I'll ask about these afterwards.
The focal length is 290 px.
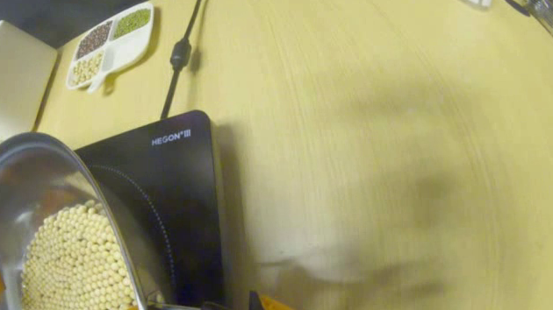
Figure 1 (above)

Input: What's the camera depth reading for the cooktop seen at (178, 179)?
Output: 18.1 cm, roughly.
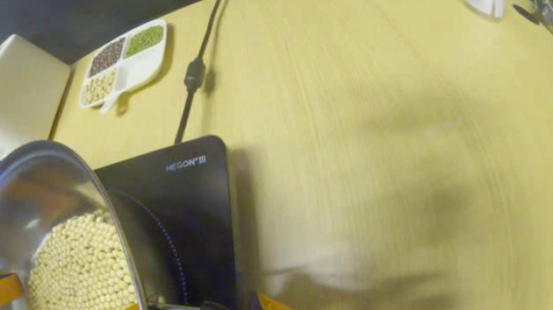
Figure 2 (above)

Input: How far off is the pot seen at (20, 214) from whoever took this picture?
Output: The depth is 18.5 cm.
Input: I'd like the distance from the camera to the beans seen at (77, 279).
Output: 16.9 cm.
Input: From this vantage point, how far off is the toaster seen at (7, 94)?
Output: The depth is 27.1 cm.
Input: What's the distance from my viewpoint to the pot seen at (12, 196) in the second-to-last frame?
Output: Somewhere near 18.0 cm.
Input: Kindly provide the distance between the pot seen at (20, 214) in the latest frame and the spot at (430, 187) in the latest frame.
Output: It comes to 36.9 cm.
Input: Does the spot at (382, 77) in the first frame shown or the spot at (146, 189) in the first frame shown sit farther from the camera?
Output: Looks like the spot at (382, 77) in the first frame shown.
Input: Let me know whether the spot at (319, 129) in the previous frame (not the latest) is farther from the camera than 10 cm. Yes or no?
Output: yes
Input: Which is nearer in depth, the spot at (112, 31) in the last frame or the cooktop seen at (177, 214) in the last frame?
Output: Going with the cooktop seen at (177, 214) in the last frame.
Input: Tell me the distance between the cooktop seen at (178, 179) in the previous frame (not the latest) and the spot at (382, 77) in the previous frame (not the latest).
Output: 20.4 cm or so.
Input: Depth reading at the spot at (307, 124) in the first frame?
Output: It's 23.8 cm away.
